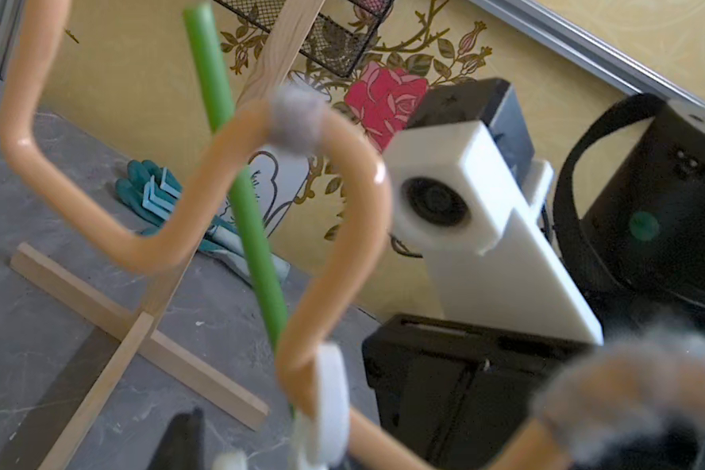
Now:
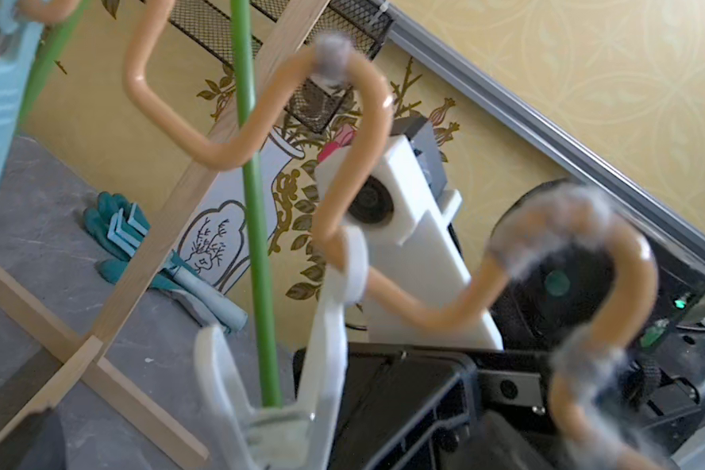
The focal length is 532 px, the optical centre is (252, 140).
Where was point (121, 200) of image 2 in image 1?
[150, 167]
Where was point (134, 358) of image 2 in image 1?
[186, 323]
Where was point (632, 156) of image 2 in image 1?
[680, 61]
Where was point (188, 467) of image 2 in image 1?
[250, 423]
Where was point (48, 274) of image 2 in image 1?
[90, 252]
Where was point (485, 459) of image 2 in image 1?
on the gripper
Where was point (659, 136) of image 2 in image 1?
out of view
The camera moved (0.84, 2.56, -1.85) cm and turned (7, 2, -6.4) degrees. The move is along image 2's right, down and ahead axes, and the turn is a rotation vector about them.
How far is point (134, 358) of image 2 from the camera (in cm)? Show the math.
In image 1: (186, 323)
Lens distortion: small, but non-square pixels can throw off triangulation
Depth ≈ 53.4 cm
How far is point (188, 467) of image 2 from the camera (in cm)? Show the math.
In image 1: (250, 423)
Lens distortion: small, but non-square pixels can throw off triangulation
Depth ≈ 46.8 cm
